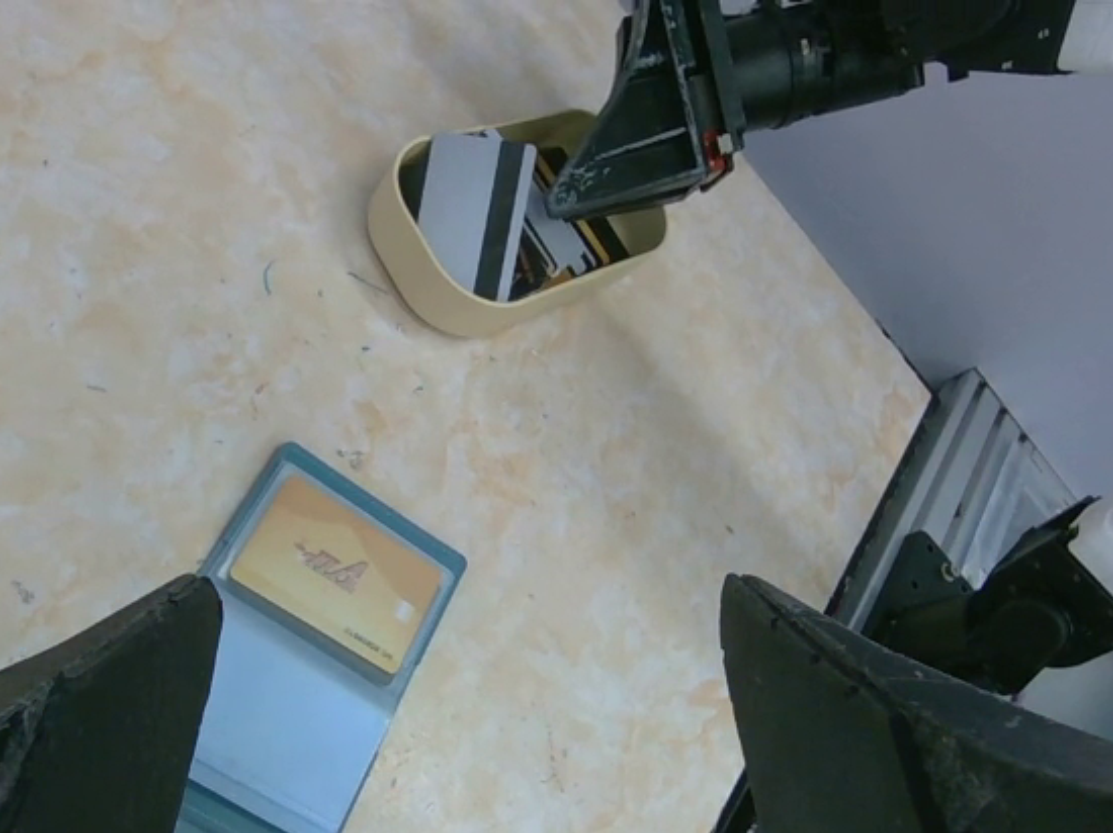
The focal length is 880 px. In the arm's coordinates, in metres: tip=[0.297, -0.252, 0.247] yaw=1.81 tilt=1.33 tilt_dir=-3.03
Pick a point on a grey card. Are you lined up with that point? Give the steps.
Grey card: pixel (478, 203)
Spot straight below the gripper: (198, 759)
Offset right in the image ≈ 0.097 m
Offset up in the image ≈ 0.277 m
Image right, in the arm's axes = (cos(yaw), sin(yaw)) = (cos(1.81), sin(1.81)) = (-0.237, 0.972)
Image up, in the arm's axes = (-sin(yaw), cos(yaw)) = (-0.972, -0.237)
Move = offset right × image right + offset up × image up = 0.097 × (-0.237, 0.972) + 0.277 × (-0.972, -0.237) = (-0.292, 0.029) m
New position = tip + move = (0.297, -0.252) + (-0.292, 0.029) = (0.005, -0.223) m
Distance to move = √((-0.292)² + 0.029²) = 0.293 m
Lined up (within 0.02 m)? 0.293 ≥ 0.02, so no
